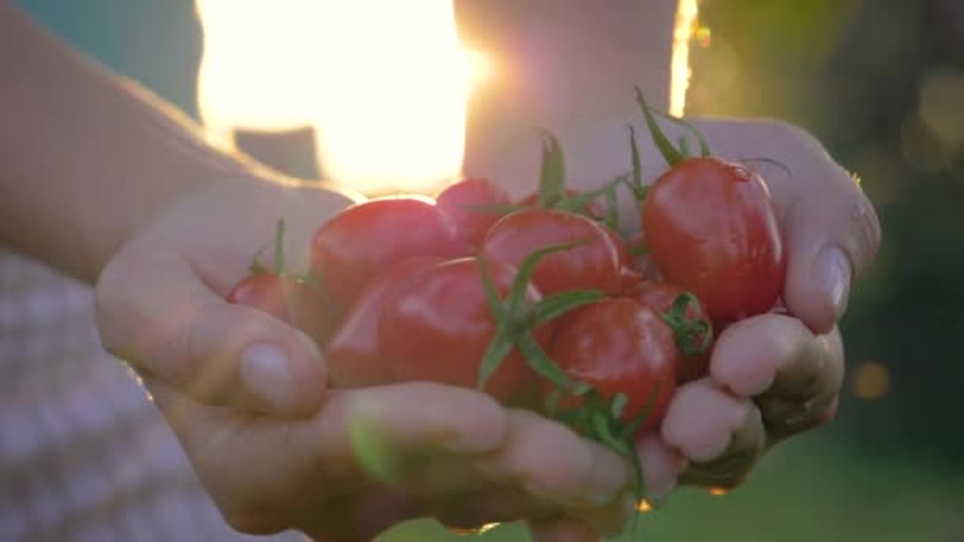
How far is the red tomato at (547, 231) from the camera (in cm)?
34.9
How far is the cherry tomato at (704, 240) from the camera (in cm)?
36.0
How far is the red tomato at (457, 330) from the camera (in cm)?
33.0
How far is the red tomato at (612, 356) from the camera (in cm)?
32.9
